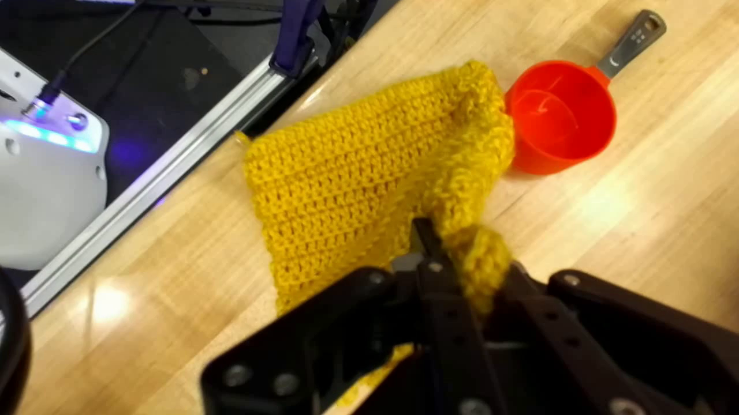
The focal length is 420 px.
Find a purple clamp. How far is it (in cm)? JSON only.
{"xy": [291, 51], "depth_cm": 33.3}
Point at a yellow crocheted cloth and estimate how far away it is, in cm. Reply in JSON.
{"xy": [401, 157], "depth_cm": 25.8}
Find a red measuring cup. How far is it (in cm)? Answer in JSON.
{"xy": [560, 104], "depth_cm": 27.2}
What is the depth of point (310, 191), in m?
0.262
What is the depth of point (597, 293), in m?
0.113
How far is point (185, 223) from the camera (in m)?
0.293
